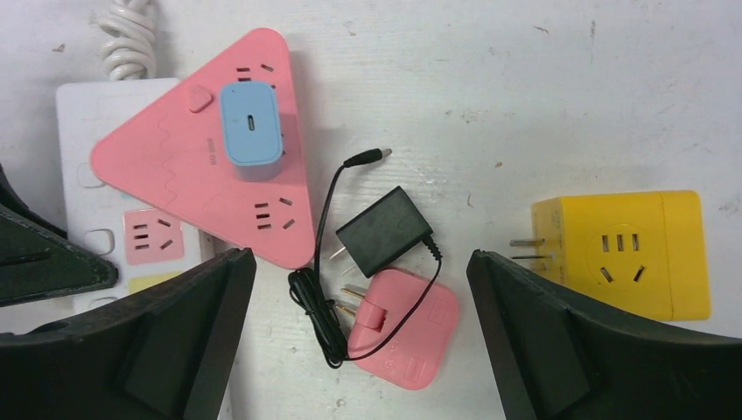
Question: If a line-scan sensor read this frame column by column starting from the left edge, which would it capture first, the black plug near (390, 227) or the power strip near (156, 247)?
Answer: The power strip

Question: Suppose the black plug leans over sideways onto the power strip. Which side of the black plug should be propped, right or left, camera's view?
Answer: Left

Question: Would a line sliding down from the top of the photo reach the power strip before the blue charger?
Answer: No

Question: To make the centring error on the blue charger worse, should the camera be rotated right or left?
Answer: Right

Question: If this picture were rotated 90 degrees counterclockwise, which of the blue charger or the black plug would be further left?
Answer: The blue charger

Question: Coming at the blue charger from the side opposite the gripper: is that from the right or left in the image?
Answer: Left

